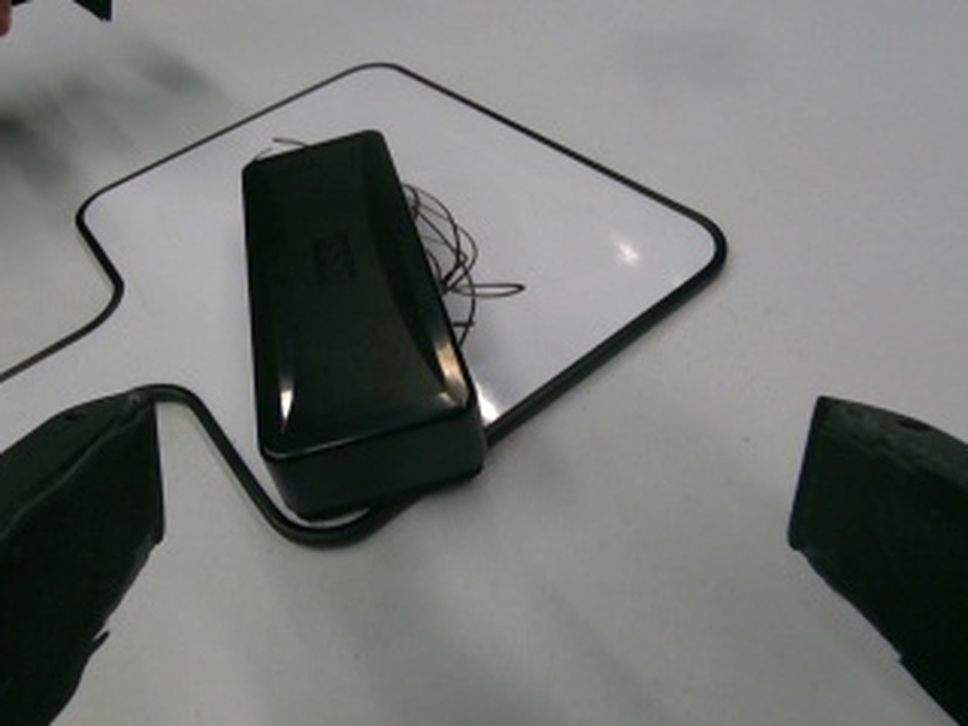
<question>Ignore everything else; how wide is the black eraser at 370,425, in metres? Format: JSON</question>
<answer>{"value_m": 0.048}</answer>
